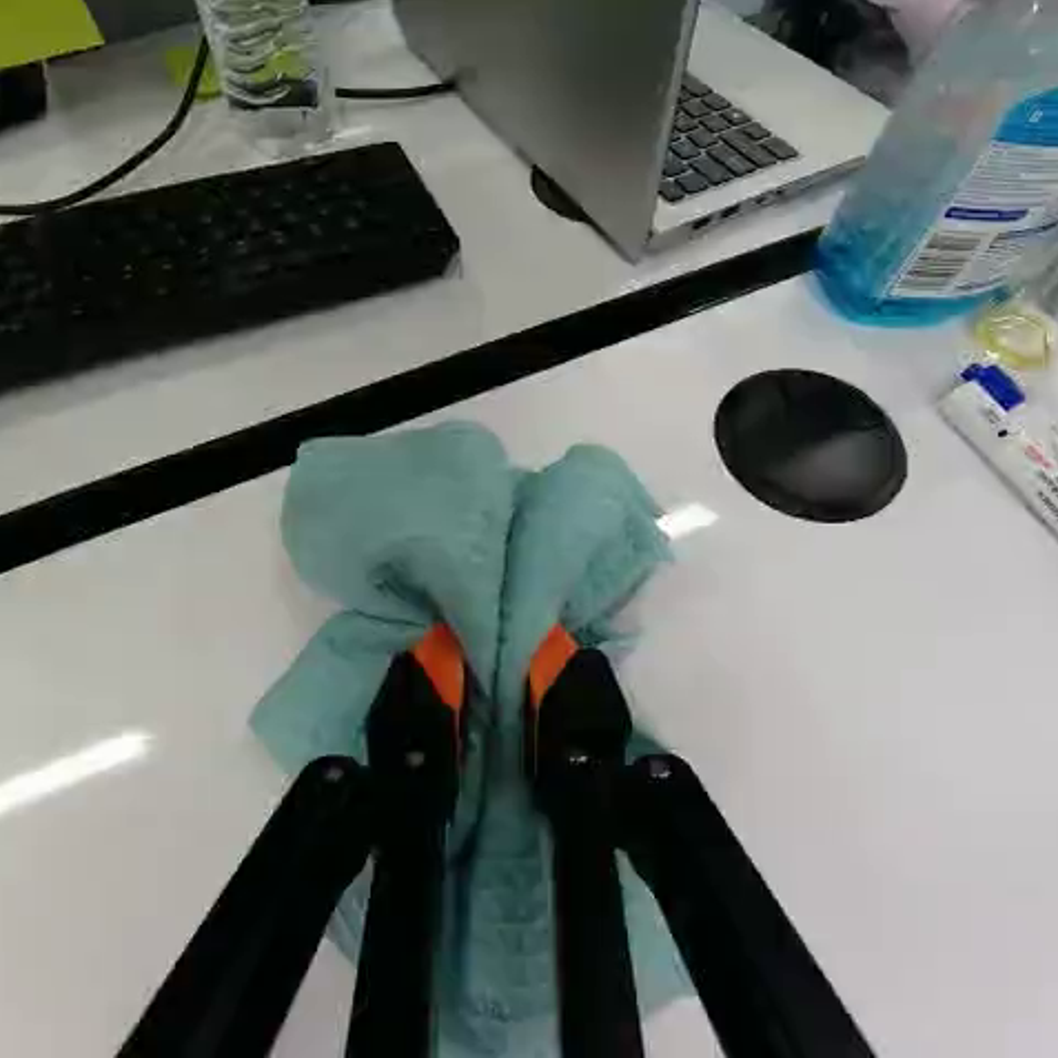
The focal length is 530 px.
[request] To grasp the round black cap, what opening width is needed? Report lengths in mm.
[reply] 93 millimetres
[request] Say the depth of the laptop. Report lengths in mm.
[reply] 274 millimetres
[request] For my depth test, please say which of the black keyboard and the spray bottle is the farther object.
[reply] the black keyboard
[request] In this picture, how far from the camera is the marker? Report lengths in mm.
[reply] 230 millimetres
